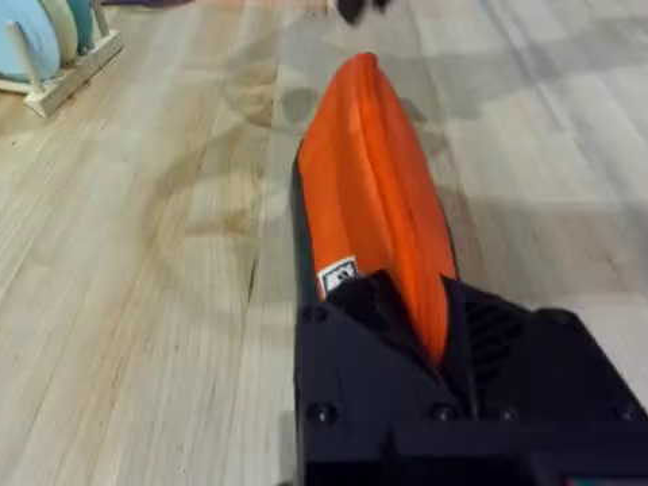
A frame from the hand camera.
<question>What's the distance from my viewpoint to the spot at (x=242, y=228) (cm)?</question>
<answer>Approximately 30.7 centimeters.</answer>
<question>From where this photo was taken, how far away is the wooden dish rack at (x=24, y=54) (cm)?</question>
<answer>Estimated at 35.7 centimeters.</answer>
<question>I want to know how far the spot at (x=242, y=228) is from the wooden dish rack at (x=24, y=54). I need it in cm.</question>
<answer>22.5 centimeters or so.</answer>
